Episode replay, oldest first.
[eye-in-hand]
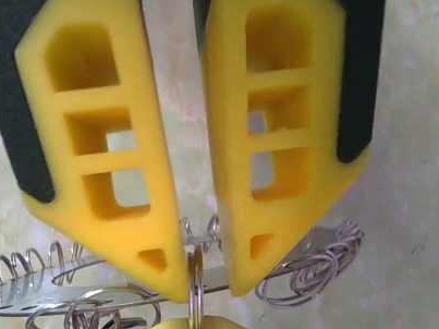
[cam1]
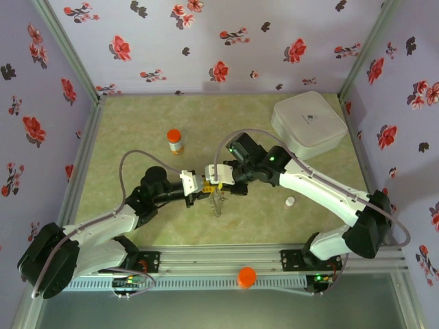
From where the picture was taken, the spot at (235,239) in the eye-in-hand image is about 0.079 m away.
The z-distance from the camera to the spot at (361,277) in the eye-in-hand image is 0.299 m.
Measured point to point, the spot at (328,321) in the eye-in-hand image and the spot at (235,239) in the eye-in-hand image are 0.238 m apart.
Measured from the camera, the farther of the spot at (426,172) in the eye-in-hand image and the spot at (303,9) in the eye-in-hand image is the spot at (426,172) in the eye-in-hand image.
